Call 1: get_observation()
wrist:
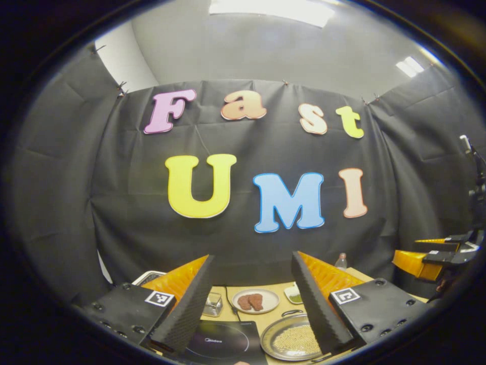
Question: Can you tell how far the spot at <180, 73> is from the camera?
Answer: 213.8cm.

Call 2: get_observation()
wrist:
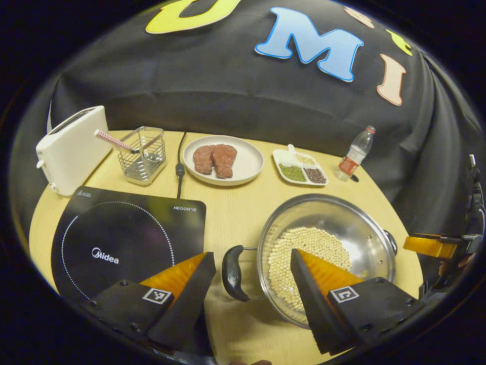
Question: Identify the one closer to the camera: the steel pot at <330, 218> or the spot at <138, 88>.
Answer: The steel pot at <330, 218>.

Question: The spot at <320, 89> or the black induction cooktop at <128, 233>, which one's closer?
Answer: The black induction cooktop at <128, 233>.

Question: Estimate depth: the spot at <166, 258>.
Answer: 17.4cm.

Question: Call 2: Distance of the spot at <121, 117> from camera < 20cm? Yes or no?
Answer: No.

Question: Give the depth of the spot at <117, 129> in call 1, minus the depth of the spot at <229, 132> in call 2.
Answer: 22.1cm.

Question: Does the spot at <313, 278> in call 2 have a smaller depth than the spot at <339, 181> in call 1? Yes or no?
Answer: Yes.

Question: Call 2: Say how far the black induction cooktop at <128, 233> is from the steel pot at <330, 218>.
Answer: 37.0cm.

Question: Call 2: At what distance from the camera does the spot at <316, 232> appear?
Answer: 29.3cm.

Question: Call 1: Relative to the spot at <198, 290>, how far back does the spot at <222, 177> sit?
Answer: 66.5cm.

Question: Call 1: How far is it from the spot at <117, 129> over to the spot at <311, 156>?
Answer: 122.2cm.

